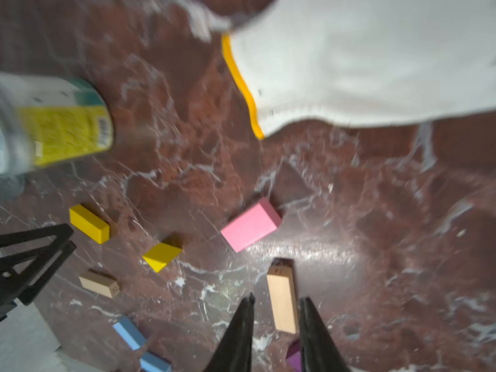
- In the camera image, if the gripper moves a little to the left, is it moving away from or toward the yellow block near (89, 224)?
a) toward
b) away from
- a
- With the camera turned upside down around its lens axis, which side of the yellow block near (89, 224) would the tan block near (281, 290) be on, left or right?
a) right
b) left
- b
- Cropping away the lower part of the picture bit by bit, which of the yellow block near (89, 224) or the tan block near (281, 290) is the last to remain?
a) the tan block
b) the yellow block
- b
